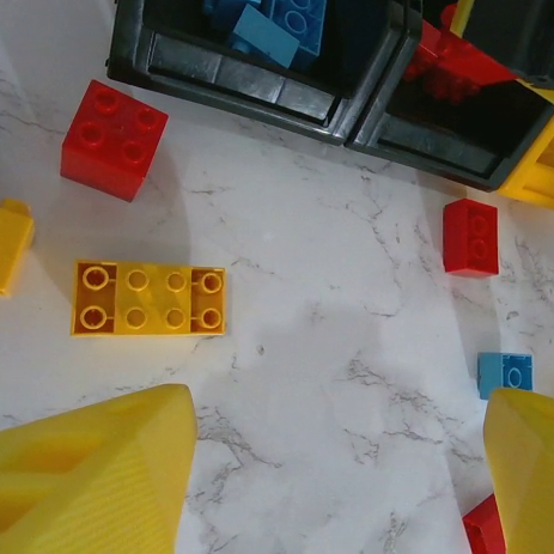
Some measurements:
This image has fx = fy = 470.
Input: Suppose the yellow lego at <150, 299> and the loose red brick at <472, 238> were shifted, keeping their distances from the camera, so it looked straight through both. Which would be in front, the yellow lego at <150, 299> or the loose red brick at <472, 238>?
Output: The yellow lego
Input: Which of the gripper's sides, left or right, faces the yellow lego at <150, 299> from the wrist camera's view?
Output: Left
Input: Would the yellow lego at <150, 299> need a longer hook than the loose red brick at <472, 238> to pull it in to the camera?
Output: No
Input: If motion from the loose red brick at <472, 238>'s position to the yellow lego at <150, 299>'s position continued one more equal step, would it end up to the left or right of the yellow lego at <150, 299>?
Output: Left
